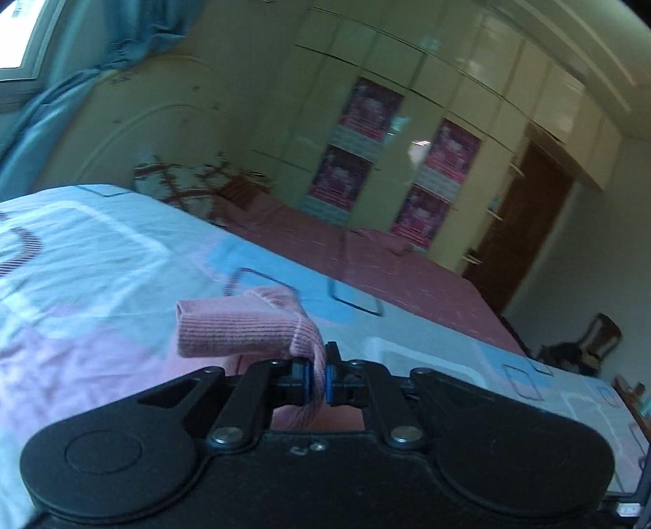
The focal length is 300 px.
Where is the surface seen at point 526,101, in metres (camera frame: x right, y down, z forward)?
(1.795, -1.515, 1.829)

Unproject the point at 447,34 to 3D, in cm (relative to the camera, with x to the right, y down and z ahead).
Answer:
(103.4, -194.6, 169.4)

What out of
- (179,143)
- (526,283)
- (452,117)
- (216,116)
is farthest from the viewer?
(526,283)

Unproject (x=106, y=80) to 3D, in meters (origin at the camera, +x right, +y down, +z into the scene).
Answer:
(-0.582, -0.536, 0.541)

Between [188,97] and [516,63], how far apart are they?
2584 mm

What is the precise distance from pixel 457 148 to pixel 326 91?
113.6 cm

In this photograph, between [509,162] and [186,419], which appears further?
[509,162]

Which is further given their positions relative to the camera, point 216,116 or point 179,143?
point 216,116

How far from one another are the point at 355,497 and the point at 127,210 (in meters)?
0.552

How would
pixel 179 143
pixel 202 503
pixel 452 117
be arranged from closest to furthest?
pixel 202 503 < pixel 179 143 < pixel 452 117

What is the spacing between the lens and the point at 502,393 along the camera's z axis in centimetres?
44.8

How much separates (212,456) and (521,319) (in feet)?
12.328

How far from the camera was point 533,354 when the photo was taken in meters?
2.511

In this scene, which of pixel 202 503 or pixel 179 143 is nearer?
pixel 202 503

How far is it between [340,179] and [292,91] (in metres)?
0.811

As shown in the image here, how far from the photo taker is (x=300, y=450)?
0.056 meters

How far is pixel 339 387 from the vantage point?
0.103m

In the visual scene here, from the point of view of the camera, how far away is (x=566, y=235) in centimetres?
257.1

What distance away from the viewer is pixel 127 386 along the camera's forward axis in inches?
8.27

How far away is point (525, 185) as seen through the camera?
101.84 inches

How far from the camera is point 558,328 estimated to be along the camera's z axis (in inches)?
91.16

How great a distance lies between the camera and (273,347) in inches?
4.88

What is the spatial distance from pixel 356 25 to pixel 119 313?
2.525 metres
